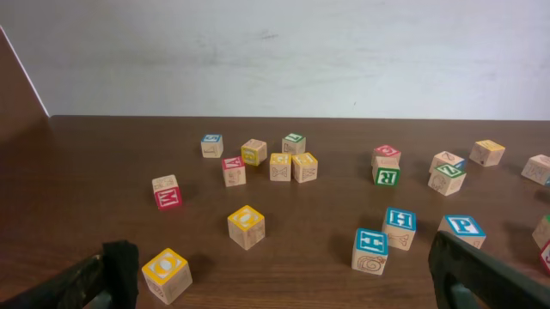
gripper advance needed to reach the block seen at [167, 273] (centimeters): 10.4
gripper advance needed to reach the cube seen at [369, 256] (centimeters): 12.7
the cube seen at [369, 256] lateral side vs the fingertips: right
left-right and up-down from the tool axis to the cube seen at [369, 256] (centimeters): right 9.2, down 13.4
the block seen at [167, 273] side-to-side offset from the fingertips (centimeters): left 9.6
